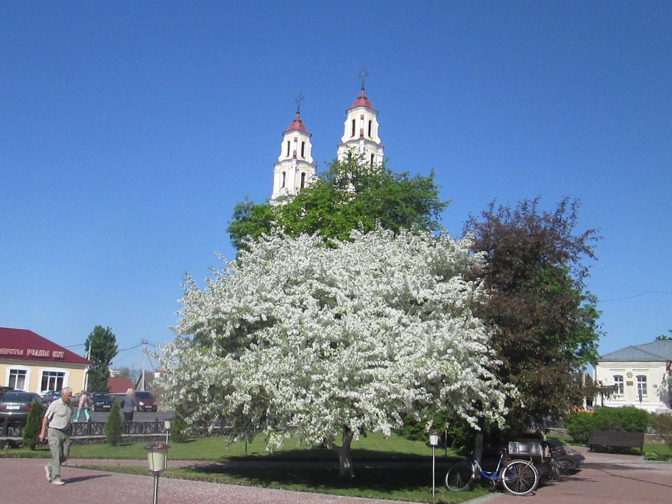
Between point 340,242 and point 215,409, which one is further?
point 340,242

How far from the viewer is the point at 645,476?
17998 mm

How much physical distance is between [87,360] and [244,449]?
34498mm

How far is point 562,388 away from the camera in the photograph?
13.6 metres

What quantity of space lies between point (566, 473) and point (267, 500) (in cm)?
1030

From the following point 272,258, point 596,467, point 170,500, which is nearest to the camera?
point 170,500

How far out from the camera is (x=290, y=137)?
72.5 m

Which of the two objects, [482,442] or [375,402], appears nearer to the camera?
[375,402]

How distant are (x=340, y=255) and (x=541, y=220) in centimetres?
487

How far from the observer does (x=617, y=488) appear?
1490cm

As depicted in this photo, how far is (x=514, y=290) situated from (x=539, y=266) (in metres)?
0.91

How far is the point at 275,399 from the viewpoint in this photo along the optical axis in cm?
1178

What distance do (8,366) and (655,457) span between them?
135 feet

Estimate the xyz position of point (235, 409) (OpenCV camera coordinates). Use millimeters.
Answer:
(-2030, 3171, 12847)

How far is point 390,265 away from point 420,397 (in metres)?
3.52

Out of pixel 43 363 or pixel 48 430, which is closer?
pixel 48 430

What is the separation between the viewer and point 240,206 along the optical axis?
130 feet

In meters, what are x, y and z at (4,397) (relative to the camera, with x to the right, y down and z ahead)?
(-13.99, 6.15, 26.46)

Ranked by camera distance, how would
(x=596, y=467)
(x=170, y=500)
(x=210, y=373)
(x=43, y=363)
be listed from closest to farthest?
(x=170, y=500), (x=210, y=373), (x=596, y=467), (x=43, y=363)

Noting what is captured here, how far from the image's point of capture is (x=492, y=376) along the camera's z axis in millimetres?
13100

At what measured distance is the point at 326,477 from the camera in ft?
48.1

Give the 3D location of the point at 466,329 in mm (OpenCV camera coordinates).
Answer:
(2646, 1583, 13221)

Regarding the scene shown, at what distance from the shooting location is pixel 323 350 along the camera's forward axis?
12.5 m
